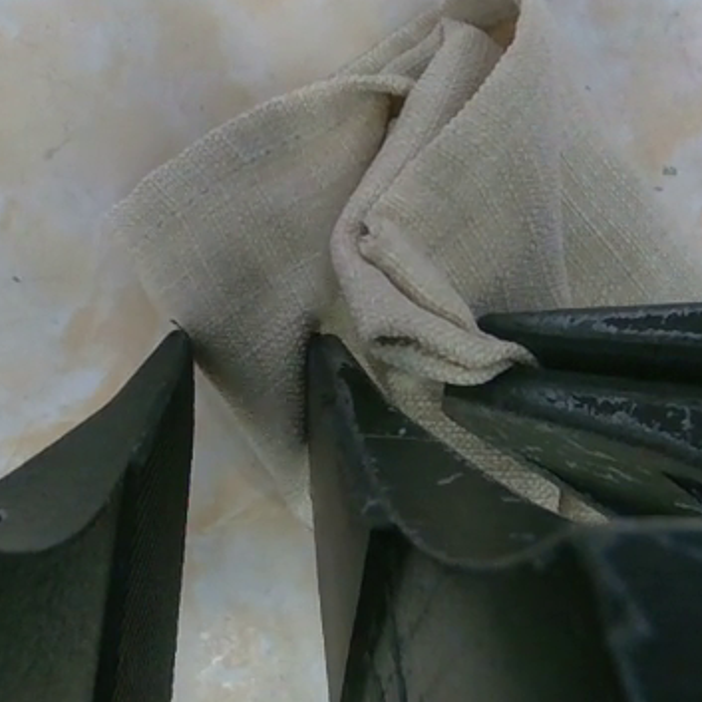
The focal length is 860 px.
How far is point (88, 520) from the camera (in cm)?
7.1
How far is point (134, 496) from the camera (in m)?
0.08
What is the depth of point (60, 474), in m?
0.09
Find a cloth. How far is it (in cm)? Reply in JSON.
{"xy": [410, 199], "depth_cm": 13.2}
